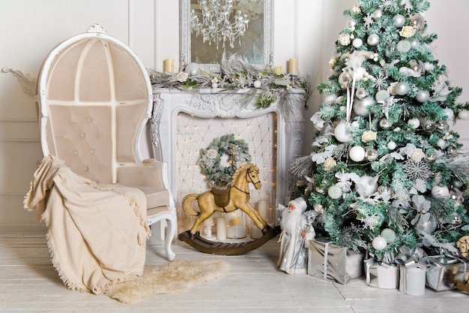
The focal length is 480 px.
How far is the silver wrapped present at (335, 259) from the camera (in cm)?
305.3
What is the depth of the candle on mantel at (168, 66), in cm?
410.2
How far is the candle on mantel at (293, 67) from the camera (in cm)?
411.3
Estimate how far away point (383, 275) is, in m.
2.924
